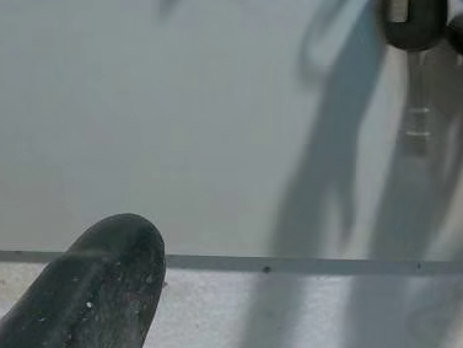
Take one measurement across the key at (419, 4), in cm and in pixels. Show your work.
True size ≈ 2.7 cm
Edge pixels: (382, 4), (447, 4)
Apparent size = 447 − 382 = 65 px
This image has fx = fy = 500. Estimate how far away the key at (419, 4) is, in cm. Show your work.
Depth = focal length × true size ÷ apparent size = 500 × 2.7 ÷ 65 = 20.8 cm
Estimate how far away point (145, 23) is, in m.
0.200
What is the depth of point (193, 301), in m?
0.259
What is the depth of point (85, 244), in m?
0.084
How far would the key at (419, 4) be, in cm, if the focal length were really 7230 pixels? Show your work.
Depth = focal length × true size ÷ apparent size = 7230 × 2.7 ÷ 65 = 300.3 cm
